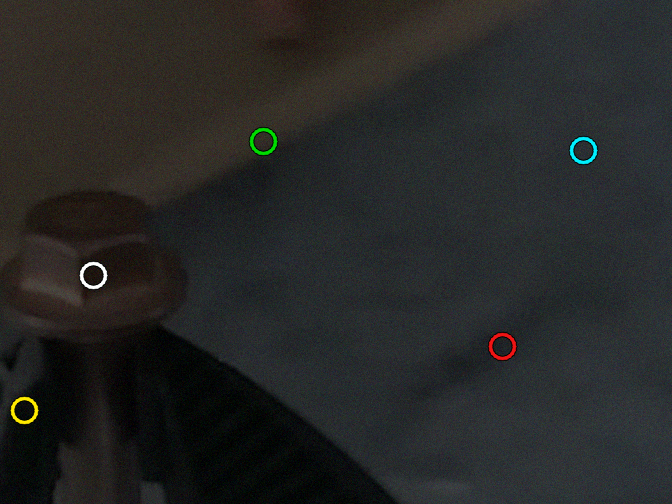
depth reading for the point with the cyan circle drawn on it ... 0.18m
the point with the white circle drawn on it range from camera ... 0.11m
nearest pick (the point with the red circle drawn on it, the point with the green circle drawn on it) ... the point with the green circle drawn on it
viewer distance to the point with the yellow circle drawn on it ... 0.11m
